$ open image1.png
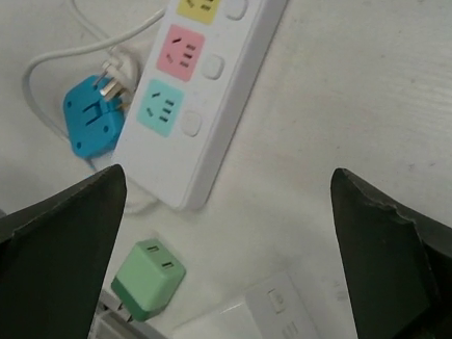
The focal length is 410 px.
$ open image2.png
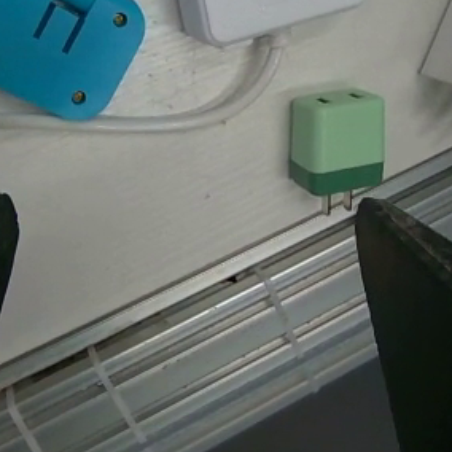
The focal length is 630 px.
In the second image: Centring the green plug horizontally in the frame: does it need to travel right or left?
Left.
